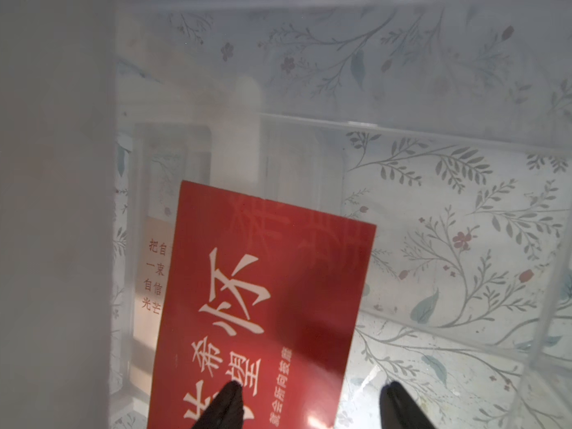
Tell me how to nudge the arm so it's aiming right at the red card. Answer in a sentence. To aim the arm at the red card, jog it 0.019 m left and 0.033 m up.
